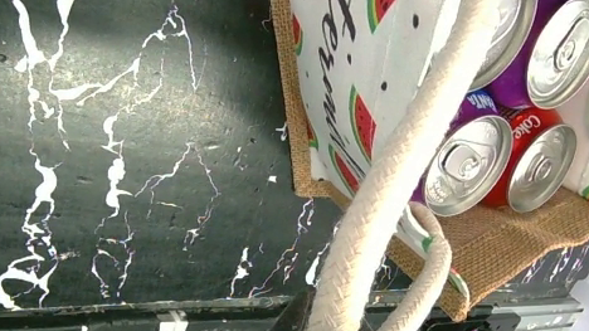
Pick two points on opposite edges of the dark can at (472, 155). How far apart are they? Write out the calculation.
Actual span ≈ 5.5 cm
Endpoints: (441, 215), (496, 110)
Apparent span = √((496 - 441)² + (215 - 110)²) = 119 px
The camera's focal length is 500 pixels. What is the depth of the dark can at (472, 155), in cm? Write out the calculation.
Depth = focal length × actual span / apparent span = 500 × 5.5 / 119 = 23.1 cm
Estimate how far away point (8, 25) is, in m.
0.203
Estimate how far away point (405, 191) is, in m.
0.099
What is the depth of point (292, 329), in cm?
10.8
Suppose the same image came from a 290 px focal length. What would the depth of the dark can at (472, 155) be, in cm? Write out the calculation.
Depth = focal length × actual span / apparent span = 290 × 5.5 / 119 = 13.4 cm
